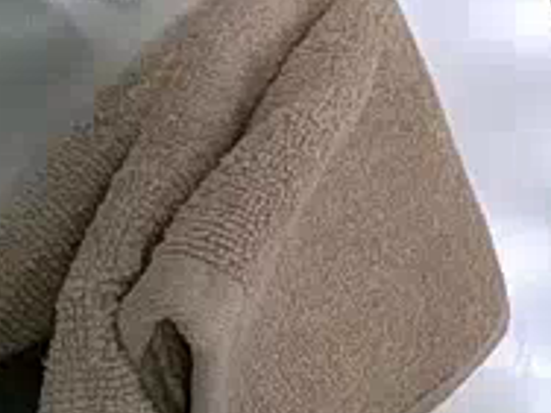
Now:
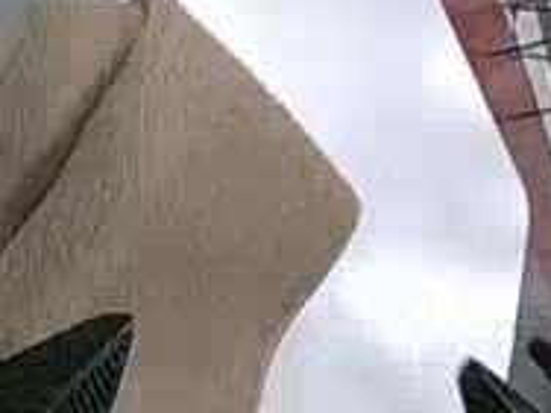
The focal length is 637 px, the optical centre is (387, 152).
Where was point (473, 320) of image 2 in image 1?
[542, 271]
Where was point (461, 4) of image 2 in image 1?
out of view
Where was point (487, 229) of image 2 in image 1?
out of view
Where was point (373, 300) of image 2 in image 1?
hidden
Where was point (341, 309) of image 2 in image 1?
hidden
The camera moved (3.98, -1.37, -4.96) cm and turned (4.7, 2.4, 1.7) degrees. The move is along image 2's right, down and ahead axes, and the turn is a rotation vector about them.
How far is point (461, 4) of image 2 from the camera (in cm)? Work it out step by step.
Match in image 1: out of view, so can't triangulate
Estimated depth ~ 312.8 cm
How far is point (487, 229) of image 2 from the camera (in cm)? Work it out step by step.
Match in image 1: out of view, so can't triangulate
Estimated depth ~ 70.1 cm
